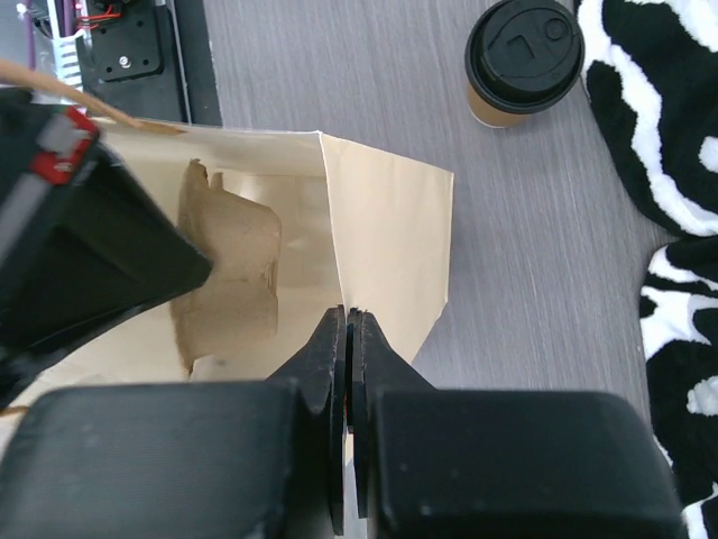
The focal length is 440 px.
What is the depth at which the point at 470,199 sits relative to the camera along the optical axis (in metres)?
0.429

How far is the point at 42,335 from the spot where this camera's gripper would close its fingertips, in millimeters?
92

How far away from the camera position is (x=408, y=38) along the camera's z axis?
43.2 centimetres

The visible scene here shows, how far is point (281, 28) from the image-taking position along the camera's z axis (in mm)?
443

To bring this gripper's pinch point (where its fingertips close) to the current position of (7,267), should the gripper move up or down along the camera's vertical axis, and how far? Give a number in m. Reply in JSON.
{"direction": "up", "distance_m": 0.018}

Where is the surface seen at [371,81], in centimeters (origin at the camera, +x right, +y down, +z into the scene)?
(1.1, -18.7, 43.6)

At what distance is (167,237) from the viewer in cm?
16.3

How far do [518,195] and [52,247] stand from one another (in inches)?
15.43

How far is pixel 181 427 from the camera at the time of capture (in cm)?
3.3

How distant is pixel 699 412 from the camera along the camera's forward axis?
38.7 cm

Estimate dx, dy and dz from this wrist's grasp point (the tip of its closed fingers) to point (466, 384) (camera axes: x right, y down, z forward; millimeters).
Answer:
(107, 96, 283)

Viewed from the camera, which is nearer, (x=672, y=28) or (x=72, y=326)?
(x=72, y=326)

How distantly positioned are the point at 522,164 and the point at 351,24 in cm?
22.0

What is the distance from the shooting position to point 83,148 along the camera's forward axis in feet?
0.352

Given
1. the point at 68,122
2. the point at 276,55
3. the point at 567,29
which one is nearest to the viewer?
the point at 68,122

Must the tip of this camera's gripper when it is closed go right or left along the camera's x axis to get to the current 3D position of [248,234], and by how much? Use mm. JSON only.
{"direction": "left", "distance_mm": 49}

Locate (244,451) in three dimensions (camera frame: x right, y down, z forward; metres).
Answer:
(-0.008, 0.013, 0.032)

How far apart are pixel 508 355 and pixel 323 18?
0.383 meters

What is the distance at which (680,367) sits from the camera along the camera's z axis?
1.302 ft

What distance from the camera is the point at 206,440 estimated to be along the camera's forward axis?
0.105 feet

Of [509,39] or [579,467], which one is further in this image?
[509,39]

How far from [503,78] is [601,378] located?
0.295m

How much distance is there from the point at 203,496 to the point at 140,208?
139 mm

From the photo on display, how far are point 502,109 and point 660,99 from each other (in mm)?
148

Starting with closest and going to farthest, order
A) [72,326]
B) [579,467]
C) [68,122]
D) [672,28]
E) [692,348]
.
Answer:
[579,467]
[68,122]
[72,326]
[672,28]
[692,348]

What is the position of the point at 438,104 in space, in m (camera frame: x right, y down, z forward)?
(0.076, -0.161, 0.431)

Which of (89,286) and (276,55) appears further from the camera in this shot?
(276,55)
